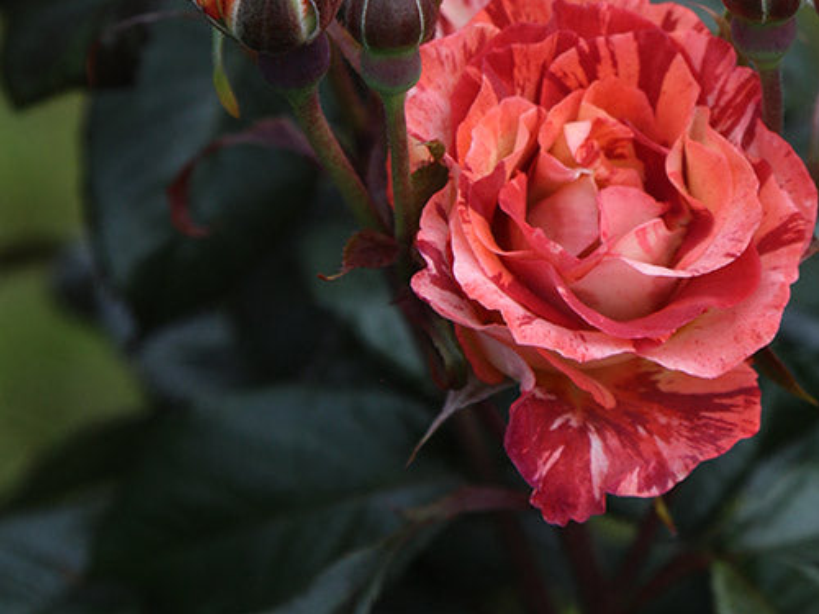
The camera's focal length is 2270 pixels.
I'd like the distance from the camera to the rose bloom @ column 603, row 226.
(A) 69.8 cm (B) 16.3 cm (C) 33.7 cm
(C)
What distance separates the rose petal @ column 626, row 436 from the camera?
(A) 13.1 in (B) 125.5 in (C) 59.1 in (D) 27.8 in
(A)
